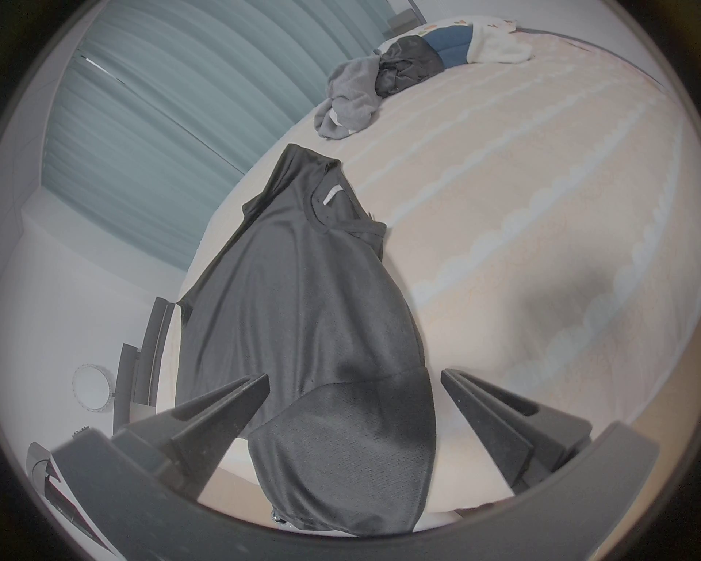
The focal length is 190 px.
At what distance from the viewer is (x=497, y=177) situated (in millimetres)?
117

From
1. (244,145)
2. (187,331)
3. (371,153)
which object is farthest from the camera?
(244,145)

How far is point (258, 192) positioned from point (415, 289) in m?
0.575

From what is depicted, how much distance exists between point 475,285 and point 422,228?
6.2cm

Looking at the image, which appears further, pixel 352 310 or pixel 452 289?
pixel 352 310

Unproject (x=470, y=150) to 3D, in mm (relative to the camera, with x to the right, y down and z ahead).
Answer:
(118, -127, 142)

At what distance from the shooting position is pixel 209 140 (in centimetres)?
101.6

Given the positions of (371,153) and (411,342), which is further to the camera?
(371,153)

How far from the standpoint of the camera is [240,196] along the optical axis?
695mm

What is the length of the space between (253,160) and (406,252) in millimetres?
1681

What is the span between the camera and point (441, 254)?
4.92 inches

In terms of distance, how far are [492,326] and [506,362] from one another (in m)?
0.021

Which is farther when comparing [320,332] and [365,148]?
[365,148]

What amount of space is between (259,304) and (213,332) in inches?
6.48

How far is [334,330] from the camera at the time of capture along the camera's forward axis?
13.4cm

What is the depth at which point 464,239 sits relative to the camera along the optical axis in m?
0.119

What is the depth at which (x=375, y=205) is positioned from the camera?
18.5 cm

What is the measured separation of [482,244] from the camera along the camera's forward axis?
109 millimetres

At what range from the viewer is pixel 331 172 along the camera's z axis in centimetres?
25.5

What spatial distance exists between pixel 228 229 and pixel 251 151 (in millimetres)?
1132

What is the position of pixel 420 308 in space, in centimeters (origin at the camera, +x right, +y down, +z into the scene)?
(4.7, 1.8, 12.0)

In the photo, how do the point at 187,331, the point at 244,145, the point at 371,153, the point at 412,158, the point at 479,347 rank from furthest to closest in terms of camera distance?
the point at 244,145, the point at 187,331, the point at 371,153, the point at 412,158, the point at 479,347

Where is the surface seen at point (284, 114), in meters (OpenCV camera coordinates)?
(-0.472, -1.203, 1.051)
